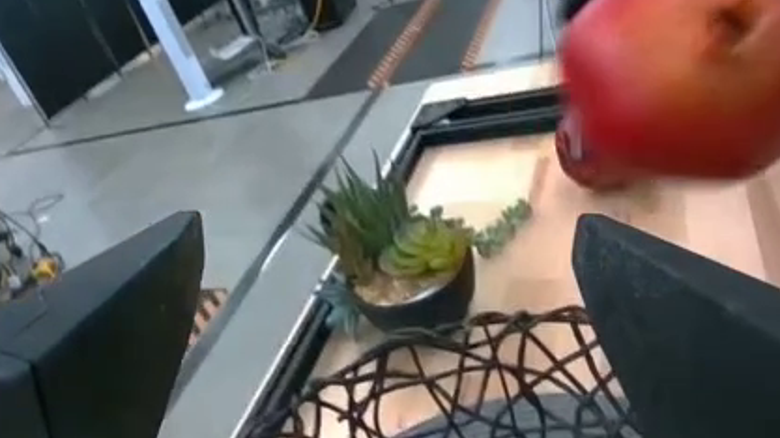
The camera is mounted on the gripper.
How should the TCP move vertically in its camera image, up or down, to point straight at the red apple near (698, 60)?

up

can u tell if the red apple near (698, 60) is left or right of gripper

right

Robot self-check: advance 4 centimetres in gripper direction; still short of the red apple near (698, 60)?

yes

